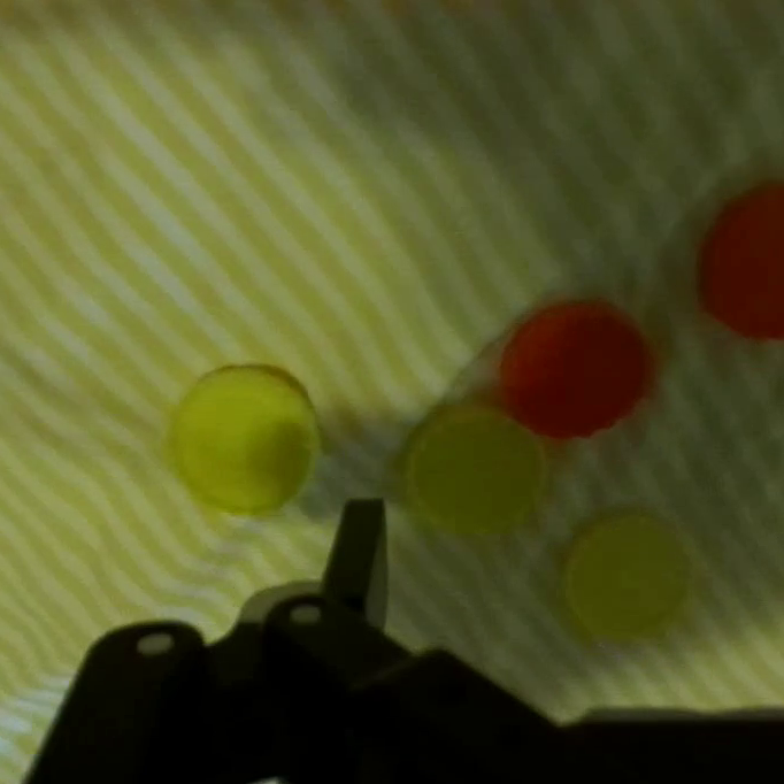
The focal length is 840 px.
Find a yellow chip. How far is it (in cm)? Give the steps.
Pixel: (243, 429)
Endpoints: (169, 440), (319, 440)
Apparent size = 319 - 169 = 150 px
True size ≈ 3.2 cm
Distance from the camera = focal length · true size / apparent size = 840 · 3.2 / 150 = 17.9 cm
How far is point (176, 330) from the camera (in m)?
0.175
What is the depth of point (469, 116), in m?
0.159
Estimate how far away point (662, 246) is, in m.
0.169
